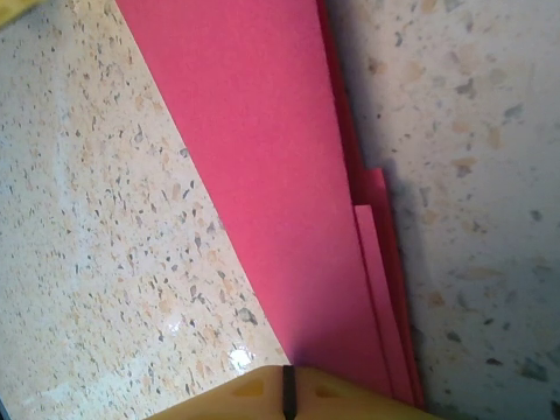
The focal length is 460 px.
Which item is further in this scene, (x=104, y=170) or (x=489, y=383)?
(x=104, y=170)

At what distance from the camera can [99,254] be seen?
0.511 ft

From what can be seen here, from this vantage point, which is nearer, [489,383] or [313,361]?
[489,383]

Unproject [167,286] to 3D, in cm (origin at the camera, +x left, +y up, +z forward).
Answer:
(3.1, -2.1, 12.7)

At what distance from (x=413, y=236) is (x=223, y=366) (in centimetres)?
6.6

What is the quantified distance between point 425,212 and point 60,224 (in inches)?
6.07

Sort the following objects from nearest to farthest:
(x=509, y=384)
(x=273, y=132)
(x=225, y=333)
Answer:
(x=509, y=384), (x=273, y=132), (x=225, y=333)

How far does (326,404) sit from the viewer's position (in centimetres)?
7.2

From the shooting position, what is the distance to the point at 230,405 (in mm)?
72

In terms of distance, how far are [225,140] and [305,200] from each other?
0.02m

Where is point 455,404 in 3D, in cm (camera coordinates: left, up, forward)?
(-2.7, -3.0, 7.0)

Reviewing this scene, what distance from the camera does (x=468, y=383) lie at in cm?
6.7

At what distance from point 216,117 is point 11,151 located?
15.6 cm

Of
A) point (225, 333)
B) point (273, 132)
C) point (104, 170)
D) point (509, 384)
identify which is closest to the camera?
point (509, 384)

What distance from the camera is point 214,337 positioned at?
0.375 feet

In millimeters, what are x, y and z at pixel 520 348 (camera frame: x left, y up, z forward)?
(-33, -19, 61)

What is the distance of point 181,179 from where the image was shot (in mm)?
112

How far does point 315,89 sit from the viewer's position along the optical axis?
7.4 centimetres

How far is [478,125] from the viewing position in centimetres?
6.0

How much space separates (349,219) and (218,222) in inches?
1.56

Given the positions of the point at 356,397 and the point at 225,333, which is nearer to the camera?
the point at 356,397

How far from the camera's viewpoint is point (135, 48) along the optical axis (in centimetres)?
11.6

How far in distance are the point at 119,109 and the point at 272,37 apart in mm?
66
